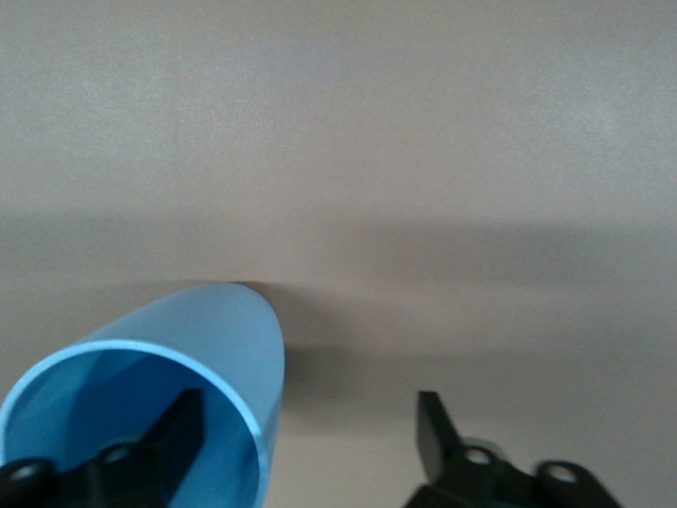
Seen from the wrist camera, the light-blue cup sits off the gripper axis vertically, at 3.8 cm up.
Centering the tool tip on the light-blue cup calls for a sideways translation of 3.1 cm left.
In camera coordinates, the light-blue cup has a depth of 12.8 cm.
